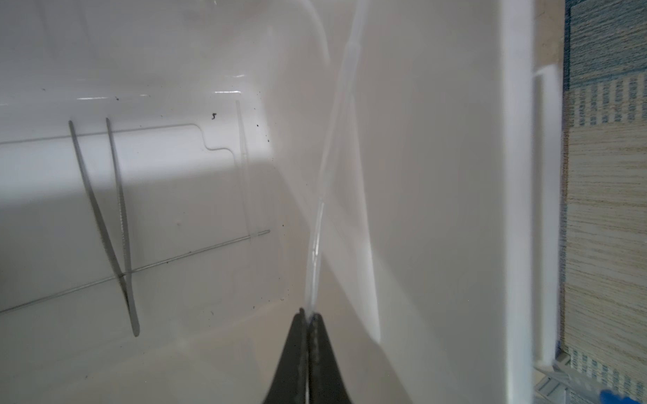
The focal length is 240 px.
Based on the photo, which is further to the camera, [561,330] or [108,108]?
[561,330]

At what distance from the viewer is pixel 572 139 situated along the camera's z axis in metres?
0.47

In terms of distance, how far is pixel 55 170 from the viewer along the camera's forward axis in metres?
0.14

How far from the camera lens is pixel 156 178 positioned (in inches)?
6.48

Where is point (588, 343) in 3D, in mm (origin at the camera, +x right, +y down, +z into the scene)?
(530, 264, 520)

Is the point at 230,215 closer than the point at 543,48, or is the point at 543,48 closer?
the point at 230,215

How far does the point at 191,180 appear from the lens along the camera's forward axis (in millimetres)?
175

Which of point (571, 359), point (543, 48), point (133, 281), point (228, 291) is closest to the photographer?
point (133, 281)

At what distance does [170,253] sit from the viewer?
0.572 feet

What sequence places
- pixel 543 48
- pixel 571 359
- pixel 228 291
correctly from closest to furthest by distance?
pixel 228 291 → pixel 543 48 → pixel 571 359

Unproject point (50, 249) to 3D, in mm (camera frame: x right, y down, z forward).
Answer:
(-178, 29, 143)

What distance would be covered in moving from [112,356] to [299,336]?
181 mm

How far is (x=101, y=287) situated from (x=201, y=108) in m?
0.14

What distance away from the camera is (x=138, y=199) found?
0.528 feet

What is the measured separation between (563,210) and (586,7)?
338mm

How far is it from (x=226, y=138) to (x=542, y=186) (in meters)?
0.51

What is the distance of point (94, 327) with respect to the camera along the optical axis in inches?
6.22

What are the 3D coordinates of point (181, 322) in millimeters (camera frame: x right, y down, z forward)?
(-114, 89, 184)

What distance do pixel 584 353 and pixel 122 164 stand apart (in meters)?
0.83

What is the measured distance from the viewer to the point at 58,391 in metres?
0.15

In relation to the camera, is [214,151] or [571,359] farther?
[571,359]

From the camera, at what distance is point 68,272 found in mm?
148

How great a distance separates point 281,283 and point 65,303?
15.0 cm
